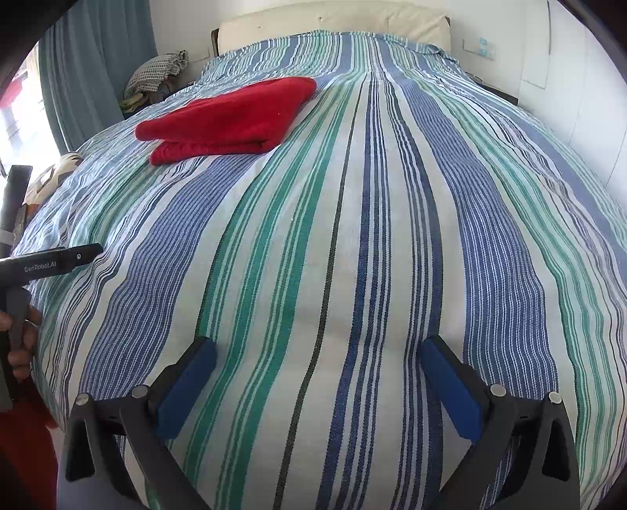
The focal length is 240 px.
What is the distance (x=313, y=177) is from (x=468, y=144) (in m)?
0.182

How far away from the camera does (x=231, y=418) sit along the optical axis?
76 mm

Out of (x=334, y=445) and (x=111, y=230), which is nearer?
(x=334, y=445)

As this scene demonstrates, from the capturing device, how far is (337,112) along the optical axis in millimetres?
233

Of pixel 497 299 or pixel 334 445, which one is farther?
pixel 497 299

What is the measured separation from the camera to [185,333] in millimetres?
95

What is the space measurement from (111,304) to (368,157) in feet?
0.644

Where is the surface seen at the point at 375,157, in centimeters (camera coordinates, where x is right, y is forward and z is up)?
(4.4, 15.9, 8.4)

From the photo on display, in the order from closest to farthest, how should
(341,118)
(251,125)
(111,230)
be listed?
(111,230) < (251,125) < (341,118)

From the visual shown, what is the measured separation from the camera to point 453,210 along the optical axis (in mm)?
124

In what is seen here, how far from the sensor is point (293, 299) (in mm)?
98

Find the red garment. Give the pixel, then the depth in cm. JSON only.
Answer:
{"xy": [231, 117], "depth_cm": 18.9}

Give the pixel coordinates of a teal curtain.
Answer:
[94, 59]

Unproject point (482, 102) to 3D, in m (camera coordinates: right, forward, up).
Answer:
(0.333, 0.301, 0.338)

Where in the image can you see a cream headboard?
[332,19]

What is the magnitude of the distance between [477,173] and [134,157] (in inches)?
17.08

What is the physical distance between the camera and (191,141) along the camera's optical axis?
0.643 feet

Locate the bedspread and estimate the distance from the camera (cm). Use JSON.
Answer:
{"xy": [372, 235], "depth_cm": 11.4}

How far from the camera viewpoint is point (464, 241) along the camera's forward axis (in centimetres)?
11.0

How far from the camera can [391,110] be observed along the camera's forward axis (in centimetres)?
23.6

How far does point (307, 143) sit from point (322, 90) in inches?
9.81
